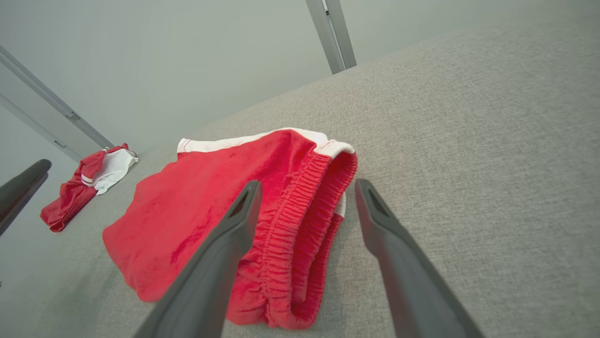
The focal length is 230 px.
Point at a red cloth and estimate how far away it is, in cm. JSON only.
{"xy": [78, 191], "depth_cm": 48.2}
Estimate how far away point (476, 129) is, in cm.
17.8
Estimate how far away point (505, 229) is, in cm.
12.8
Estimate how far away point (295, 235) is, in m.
0.127
